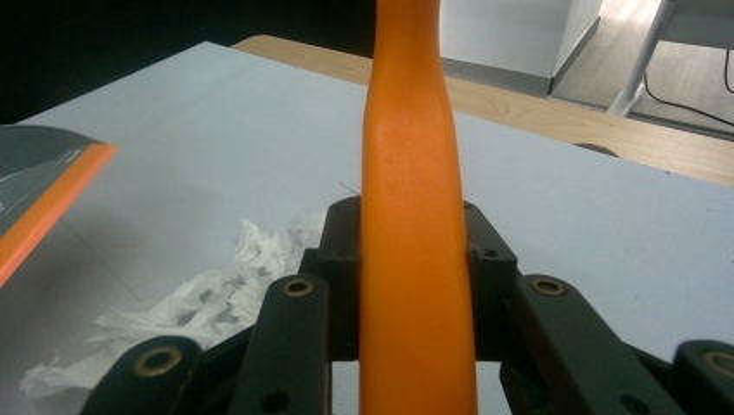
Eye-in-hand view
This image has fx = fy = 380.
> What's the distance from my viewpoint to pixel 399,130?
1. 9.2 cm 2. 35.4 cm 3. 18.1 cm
1
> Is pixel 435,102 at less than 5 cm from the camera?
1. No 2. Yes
1
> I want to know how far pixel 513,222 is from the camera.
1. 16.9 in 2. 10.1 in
2
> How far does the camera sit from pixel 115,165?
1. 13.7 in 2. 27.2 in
1
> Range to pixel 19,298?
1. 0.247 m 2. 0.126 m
1
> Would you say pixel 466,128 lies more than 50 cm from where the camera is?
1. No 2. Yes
1
